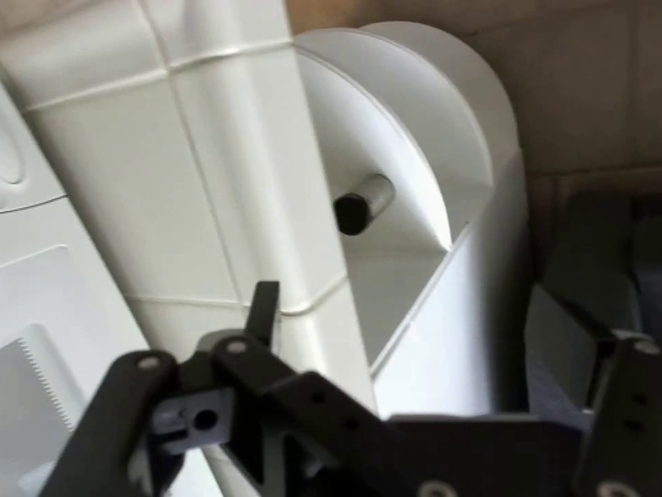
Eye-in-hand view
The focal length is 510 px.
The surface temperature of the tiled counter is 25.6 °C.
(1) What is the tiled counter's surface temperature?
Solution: 25.6 °C
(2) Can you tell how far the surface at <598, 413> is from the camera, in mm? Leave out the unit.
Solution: 91
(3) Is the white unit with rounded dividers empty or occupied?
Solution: It is occupied, with a small cylinder inside.
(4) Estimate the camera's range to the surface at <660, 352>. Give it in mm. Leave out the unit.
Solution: 119
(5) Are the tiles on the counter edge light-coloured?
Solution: Yes, the counter edge tiles are a pale cream colour.
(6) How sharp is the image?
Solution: The image is slightly soft, with little fine detail.
